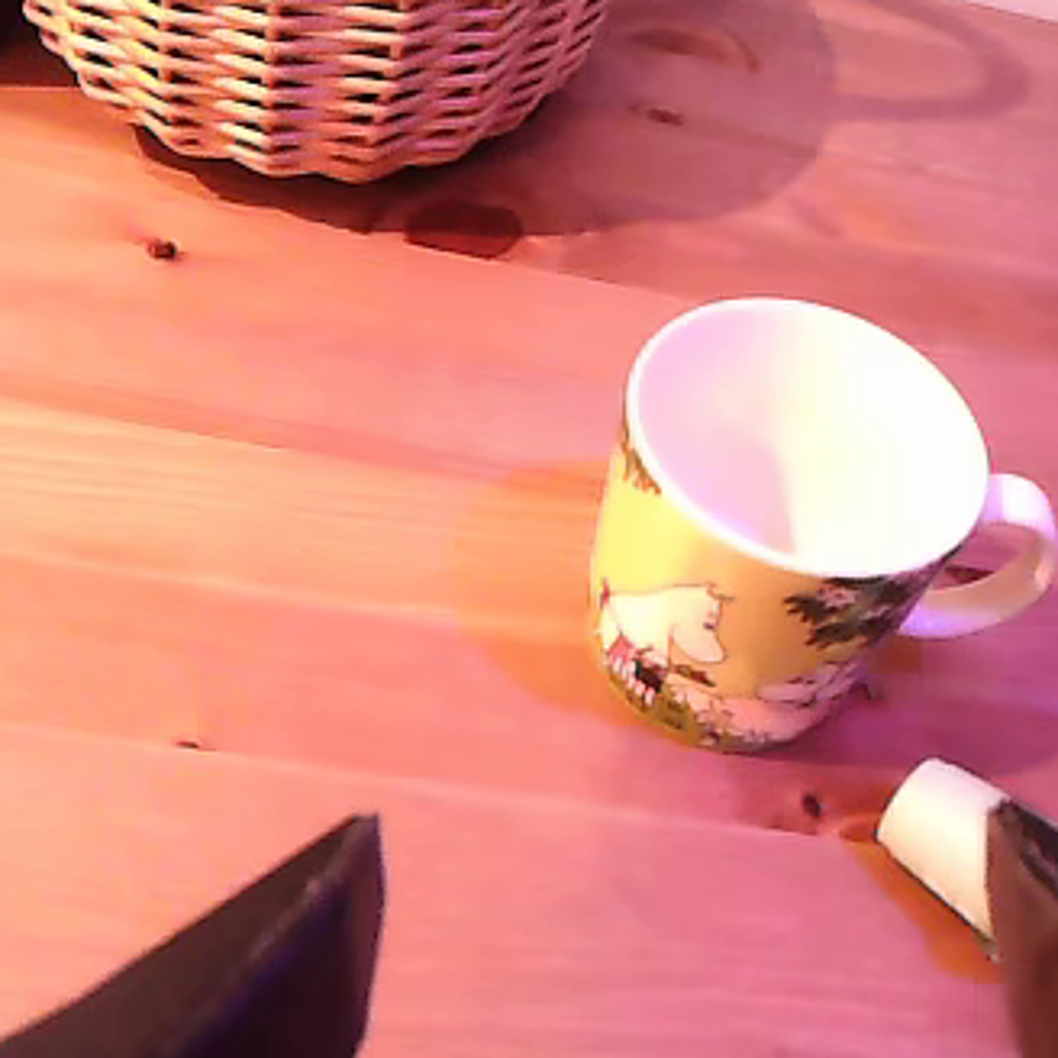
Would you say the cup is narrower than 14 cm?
Yes
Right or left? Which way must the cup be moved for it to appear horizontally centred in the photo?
left
